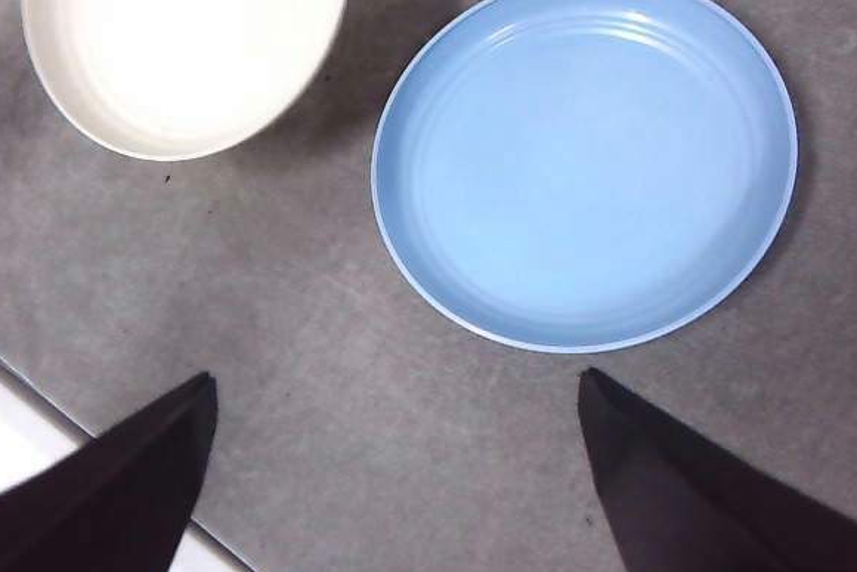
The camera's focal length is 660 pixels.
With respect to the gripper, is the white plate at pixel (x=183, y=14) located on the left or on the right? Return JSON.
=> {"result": "left"}
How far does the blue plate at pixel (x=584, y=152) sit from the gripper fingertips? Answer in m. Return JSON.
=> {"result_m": 0.252}
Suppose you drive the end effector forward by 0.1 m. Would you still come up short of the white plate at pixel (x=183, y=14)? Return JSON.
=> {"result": true}
